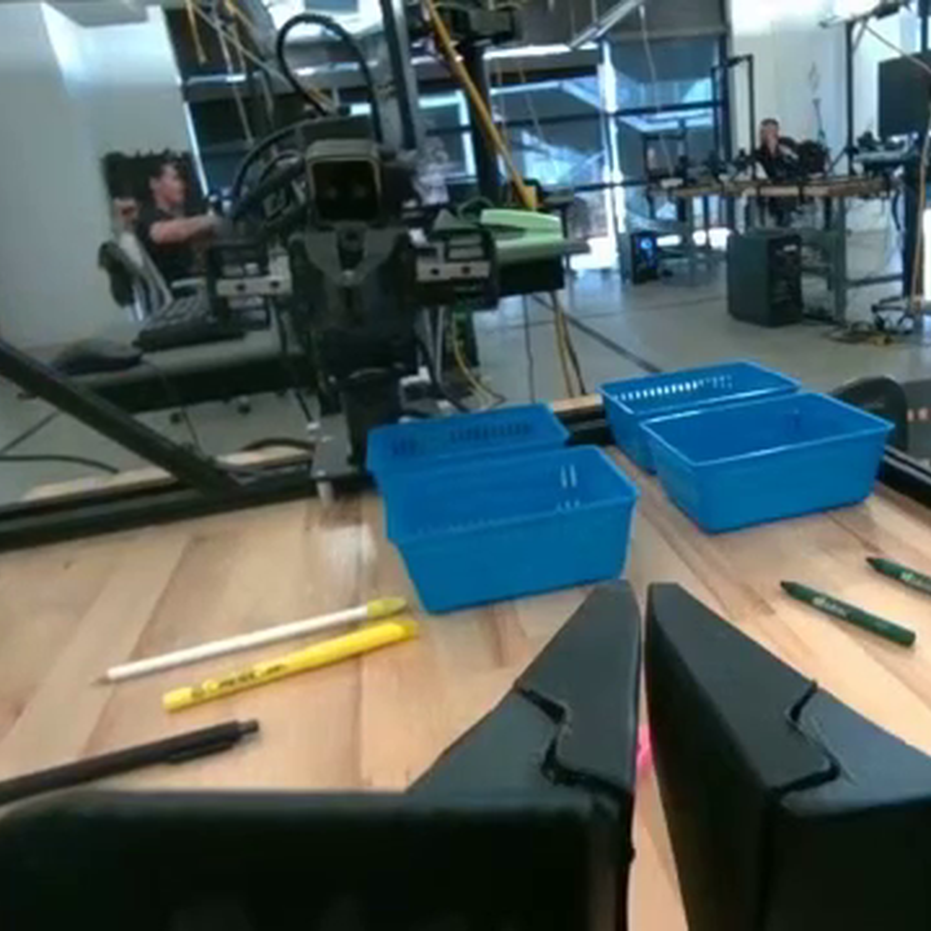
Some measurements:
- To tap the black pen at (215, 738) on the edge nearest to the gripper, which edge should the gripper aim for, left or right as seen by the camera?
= right
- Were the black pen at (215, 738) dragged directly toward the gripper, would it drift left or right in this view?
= right
